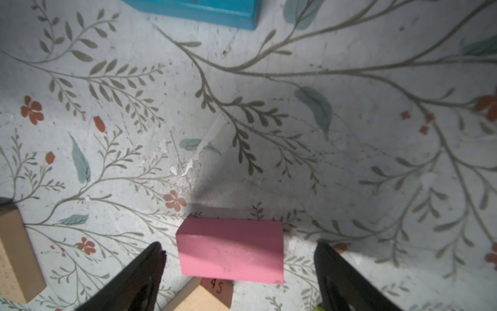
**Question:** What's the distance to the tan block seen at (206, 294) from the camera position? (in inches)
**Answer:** 4.3 inches

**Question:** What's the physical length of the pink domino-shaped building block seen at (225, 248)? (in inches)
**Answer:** 2.3 inches

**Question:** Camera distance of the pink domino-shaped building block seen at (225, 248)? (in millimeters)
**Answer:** 94 millimeters

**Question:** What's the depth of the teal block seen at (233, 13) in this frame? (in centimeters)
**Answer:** 6.8 centimeters

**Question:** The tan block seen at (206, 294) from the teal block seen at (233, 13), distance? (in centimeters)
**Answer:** 14.0 centimeters

